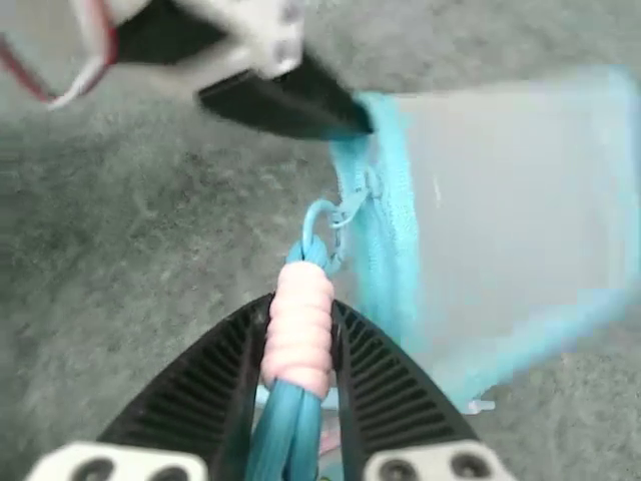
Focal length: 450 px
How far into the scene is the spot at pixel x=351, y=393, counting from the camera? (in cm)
9.6 centimetres
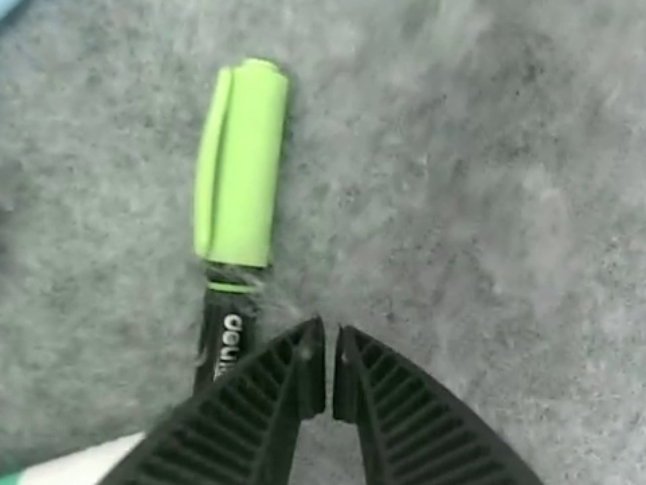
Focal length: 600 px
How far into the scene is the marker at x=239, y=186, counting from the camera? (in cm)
11.9 centimetres
